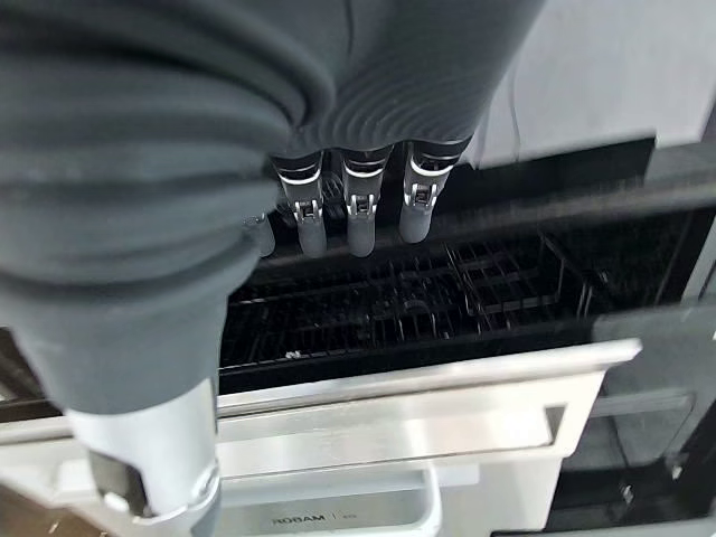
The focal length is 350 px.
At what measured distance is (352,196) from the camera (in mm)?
148

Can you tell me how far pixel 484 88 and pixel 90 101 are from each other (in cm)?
7.2

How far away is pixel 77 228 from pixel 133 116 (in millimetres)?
17

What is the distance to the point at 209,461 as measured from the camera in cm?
7.4

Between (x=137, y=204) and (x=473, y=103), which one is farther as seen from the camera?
(x=473, y=103)

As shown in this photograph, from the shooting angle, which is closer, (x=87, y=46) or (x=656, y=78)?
(x=87, y=46)

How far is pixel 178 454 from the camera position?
2.57 inches

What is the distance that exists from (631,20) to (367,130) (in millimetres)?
122

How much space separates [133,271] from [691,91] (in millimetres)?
207

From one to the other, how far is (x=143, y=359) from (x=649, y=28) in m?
0.19

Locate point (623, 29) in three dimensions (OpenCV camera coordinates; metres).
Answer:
(0.103, -0.094, 0.127)

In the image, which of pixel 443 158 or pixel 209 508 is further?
pixel 443 158

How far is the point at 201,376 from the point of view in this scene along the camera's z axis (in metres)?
0.07

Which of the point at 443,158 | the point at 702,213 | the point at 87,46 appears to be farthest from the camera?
the point at 702,213

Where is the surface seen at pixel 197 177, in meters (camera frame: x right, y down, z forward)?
(-0.021, -0.016, 0.051)

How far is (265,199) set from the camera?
0.217 feet

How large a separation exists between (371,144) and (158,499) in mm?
90

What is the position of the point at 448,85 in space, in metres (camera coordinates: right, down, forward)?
(0.022, -0.041, 0.072)

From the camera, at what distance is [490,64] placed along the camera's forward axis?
2.65 inches

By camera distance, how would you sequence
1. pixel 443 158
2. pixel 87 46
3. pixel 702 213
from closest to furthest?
1. pixel 87 46
2. pixel 443 158
3. pixel 702 213

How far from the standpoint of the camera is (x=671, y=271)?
0.20m

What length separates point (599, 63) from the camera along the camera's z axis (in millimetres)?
136

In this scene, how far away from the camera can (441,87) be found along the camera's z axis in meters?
0.07
